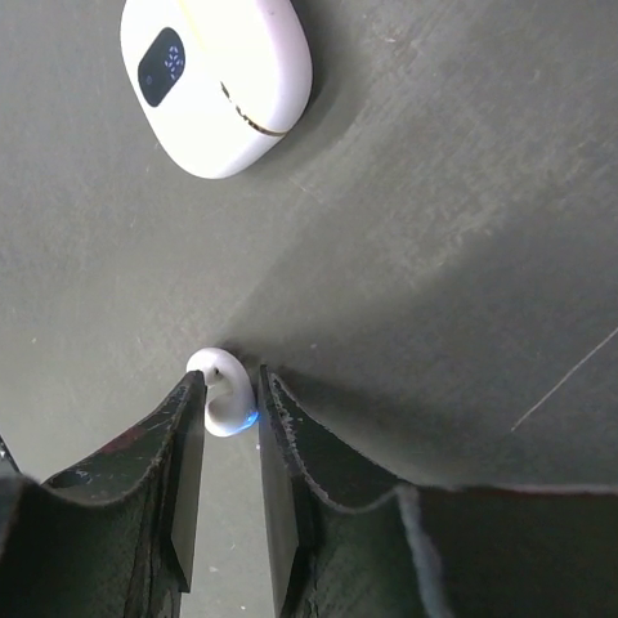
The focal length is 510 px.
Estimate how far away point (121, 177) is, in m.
0.174
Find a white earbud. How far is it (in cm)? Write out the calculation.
Location: (229, 398)
Opposite edges: (209, 348), (237, 433)
Size in pixels = sqrt((237 - 209)**2 + (433 - 348)**2) = 89 px
Actual size ~ 2.7 cm
Distance = focal length * actual size / size in pixels = 510 * 2.7 / 89 = 15.5 cm
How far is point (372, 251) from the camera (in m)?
0.120
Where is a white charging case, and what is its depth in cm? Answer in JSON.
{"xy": [218, 70], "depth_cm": 10.8}
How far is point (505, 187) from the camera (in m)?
0.098
